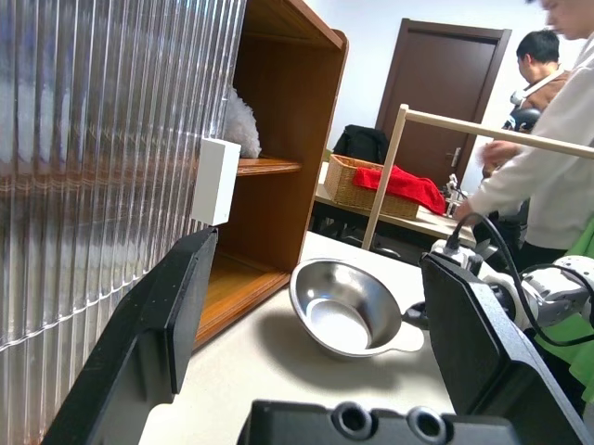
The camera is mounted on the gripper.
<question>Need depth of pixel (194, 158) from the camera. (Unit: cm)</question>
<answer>25.9 cm</answer>
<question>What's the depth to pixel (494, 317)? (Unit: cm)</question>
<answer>7.8 cm</answer>
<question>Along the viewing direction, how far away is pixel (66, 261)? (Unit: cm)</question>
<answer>18.9 cm</answer>
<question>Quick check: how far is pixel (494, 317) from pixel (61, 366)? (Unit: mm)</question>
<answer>223 mm</answer>
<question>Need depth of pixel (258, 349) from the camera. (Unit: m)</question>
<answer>0.376 m</answer>
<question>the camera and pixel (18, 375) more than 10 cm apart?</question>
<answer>yes</answer>
